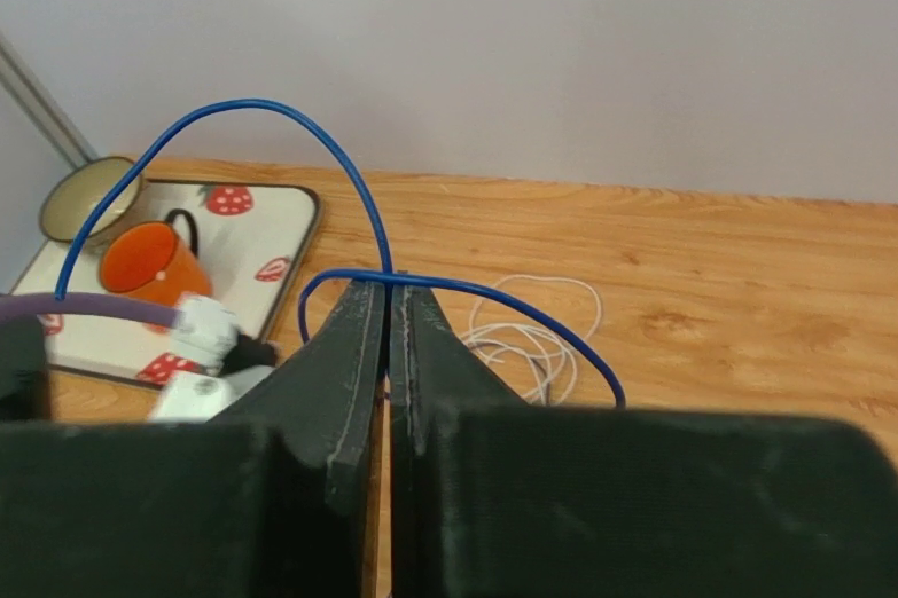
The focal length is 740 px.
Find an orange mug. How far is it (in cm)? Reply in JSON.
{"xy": [151, 270], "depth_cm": 75.0}
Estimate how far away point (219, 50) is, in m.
0.78
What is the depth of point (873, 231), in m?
0.63
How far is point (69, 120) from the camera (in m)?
0.99
